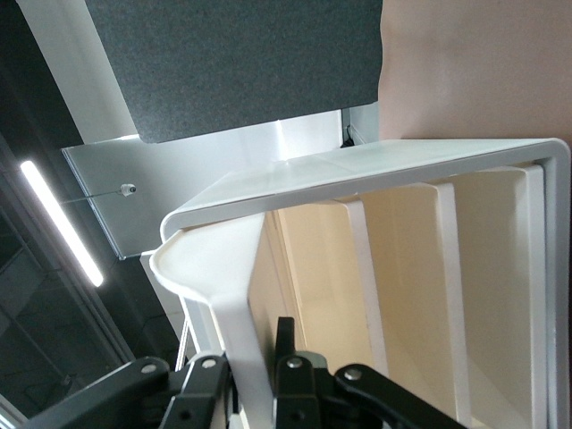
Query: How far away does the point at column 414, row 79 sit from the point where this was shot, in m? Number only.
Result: 0.475
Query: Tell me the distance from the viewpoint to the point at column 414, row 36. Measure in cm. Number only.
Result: 45.3
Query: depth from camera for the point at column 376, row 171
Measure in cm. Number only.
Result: 24.2
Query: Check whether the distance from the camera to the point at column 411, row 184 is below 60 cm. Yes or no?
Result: yes
